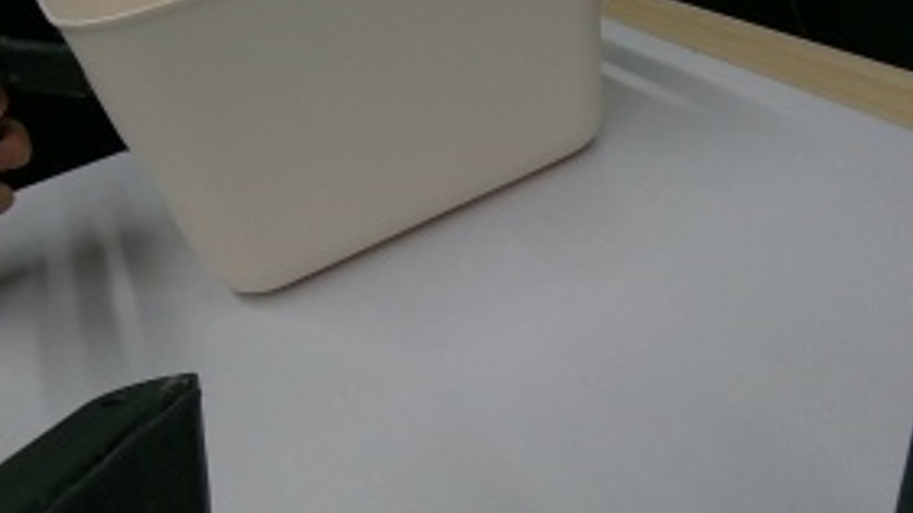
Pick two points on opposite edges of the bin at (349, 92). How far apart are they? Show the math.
Real span ≈ 24.9 cm
Opposite edges: (115, 125), (599, 125)
Apparent span = 599 - 115 = 484 px
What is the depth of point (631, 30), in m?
0.529
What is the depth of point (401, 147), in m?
0.349
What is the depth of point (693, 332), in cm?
29.4
